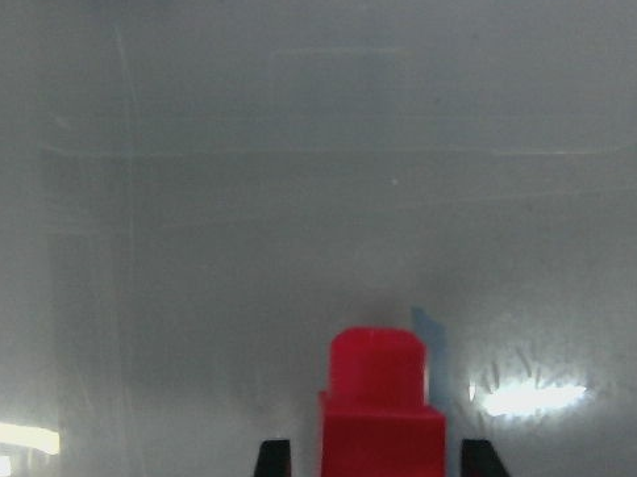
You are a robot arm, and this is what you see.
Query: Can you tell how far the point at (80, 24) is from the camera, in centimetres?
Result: 18.1cm
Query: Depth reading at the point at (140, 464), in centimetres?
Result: 18.7cm
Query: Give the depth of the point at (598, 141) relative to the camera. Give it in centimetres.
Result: 18.2cm
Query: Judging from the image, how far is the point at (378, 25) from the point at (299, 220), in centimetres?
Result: 6.2cm
